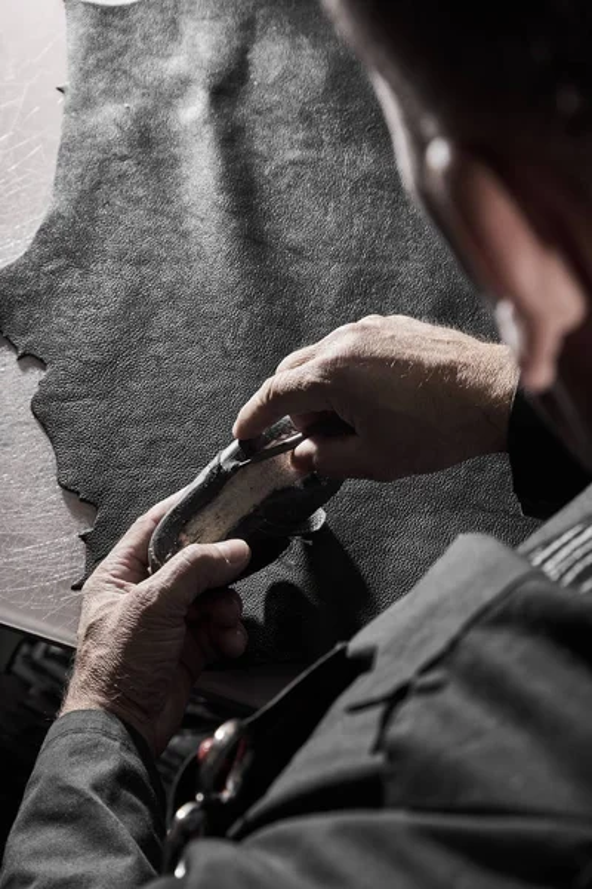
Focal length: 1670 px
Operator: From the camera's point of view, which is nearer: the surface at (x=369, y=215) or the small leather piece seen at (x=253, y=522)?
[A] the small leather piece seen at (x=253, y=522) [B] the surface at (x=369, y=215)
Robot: A
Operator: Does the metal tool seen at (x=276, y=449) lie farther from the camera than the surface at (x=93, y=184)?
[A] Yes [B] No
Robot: B
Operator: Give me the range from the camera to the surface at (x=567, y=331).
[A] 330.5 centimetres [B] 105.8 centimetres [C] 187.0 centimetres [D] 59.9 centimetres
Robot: D
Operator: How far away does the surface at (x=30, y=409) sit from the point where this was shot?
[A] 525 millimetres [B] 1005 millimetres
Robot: B
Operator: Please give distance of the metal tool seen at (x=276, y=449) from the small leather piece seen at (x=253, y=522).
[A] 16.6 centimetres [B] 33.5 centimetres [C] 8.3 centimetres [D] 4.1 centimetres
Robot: D
